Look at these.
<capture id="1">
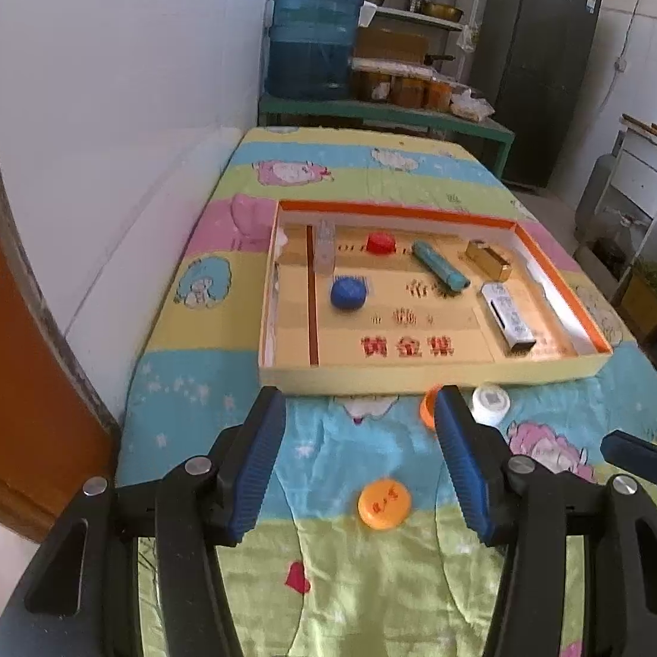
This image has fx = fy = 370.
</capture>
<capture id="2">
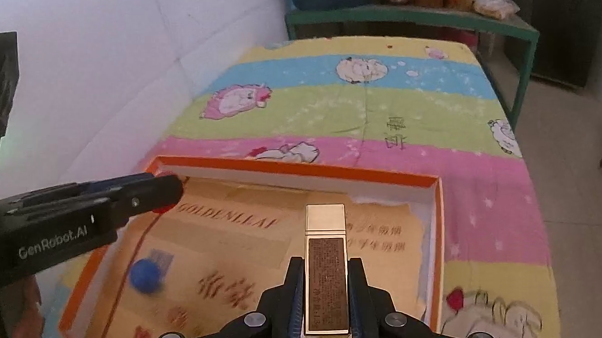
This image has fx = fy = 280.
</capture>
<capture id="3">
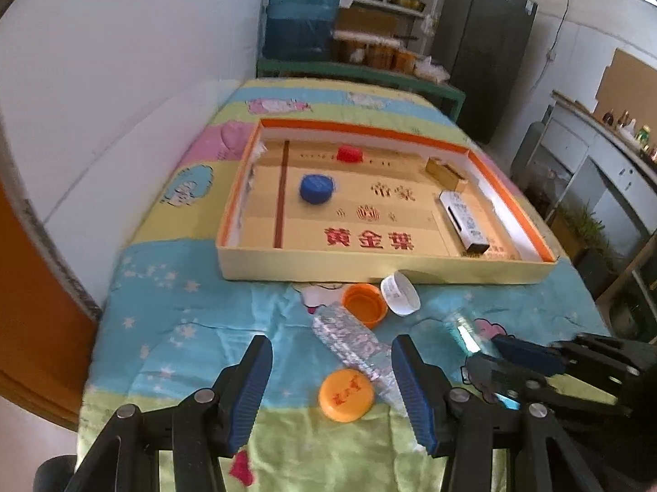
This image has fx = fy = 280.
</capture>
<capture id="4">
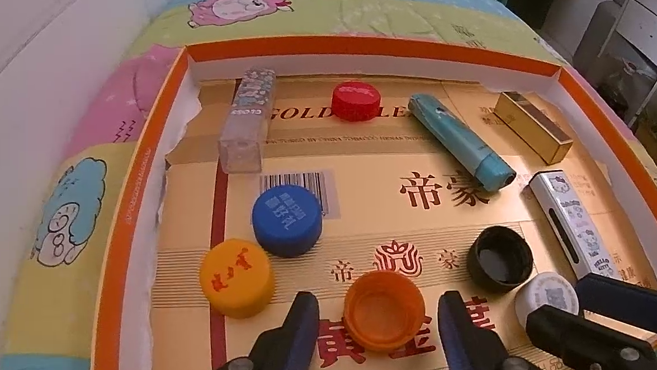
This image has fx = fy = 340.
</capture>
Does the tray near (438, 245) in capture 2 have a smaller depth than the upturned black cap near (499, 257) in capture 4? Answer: no
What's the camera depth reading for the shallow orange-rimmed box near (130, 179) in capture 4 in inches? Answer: 4.6 in
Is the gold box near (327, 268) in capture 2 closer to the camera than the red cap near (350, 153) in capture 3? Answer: yes
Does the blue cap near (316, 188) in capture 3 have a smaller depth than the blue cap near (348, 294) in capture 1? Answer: yes
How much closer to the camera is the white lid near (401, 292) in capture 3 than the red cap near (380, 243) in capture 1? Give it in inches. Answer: 8.1 in
